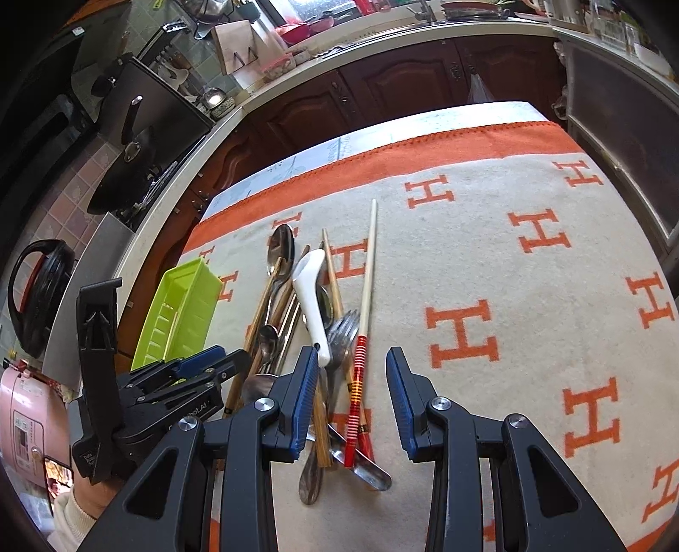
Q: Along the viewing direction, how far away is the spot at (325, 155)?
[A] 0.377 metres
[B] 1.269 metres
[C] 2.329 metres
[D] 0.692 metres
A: [A]
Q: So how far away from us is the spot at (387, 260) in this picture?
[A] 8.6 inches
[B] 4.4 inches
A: [A]
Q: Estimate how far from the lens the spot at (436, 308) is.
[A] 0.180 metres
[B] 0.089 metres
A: [A]
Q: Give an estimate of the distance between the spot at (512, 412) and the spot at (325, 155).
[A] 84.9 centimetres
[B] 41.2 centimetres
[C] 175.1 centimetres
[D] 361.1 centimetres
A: [B]
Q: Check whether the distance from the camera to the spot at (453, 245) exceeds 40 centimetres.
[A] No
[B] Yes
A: [A]
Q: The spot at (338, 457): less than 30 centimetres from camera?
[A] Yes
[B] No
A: [A]
